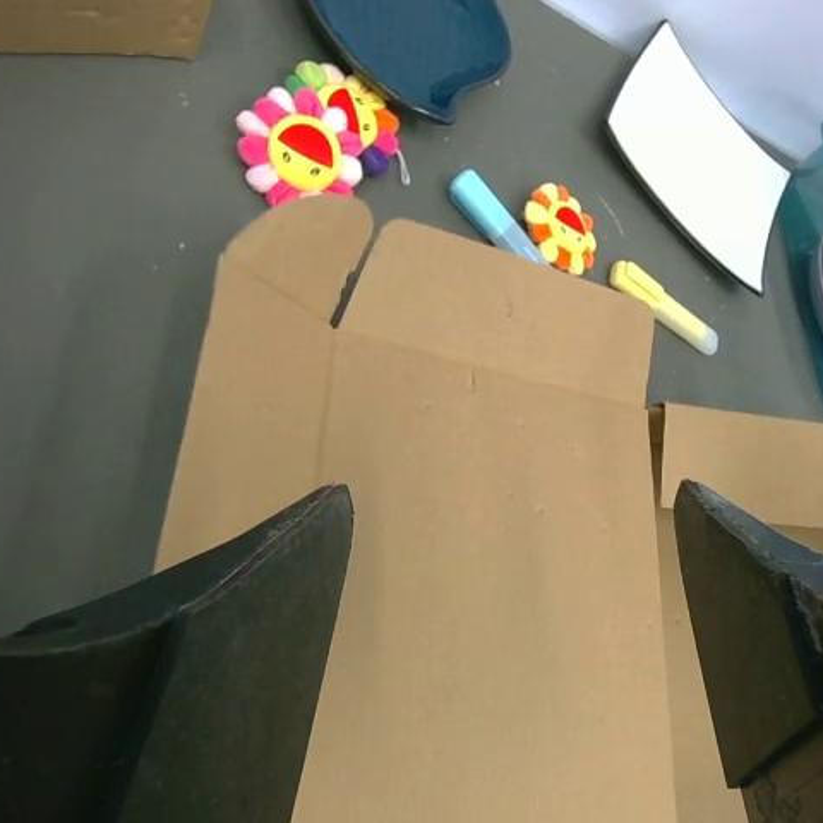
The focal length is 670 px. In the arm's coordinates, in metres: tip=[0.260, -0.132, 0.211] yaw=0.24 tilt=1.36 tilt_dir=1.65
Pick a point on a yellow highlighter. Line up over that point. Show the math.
Yellow highlighter: at (628, 275)
Where the gripper would land: (243, 605)
Gap right in the picture ≈ 0.235 m
Gap up in the picture ≈ 0.263 m
Picture right, in the arm's axes = (cos(yaw), sin(yaw)) = (cos(0.24), sin(0.24)) = (0.971, 0.238)
Picture up, in the arm's axes = (-sin(yaw), cos(yaw)) = (-0.238, 0.971)
Move = gap right × picture right + gap up × picture up = 0.235 × (0.971, 0.238) + 0.263 × (-0.238, 0.971) = (0.166, 0.311) m
Target = tip + move = (0.260, -0.132) + (0.166, 0.311) = (0.426, 0.179) m
Distance to move = √(0.166² + 0.311²) = 0.353 m
Lined up before moving (within 0.02 m)? 0.353 ≥ 0.02, so no
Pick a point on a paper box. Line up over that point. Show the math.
Paper box: at (472, 398)
Where the gripper would land: (243, 605)
Gap right in the picture ≈ 0.074 m
Gap up in the picture ≈ 0.097 m
Picture right, in the arm's axes = (cos(yaw), sin(yaw)) = (cos(0.24), sin(0.24)) = (0.971, 0.238)
Picture up, in the arm's axes = (-sin(yaw), cos(yaw)) = (-0.238, 0.971)
Move = gap right × picture right + gap up × picture up = 0.074 × (0.971, 0.238) + 0.097 × (-0.238, 0.971) = (0.049, 0.112) m
Target = tip + move = (0.260, -0.132) + (0.049, 0.112) = (0.309, -0.020) m
Distance to move = √(0.049² + 0.112²) = 0.122 m
Lined up before moving (within 0.02 m)? 0.122 ≥ 0.02, so no
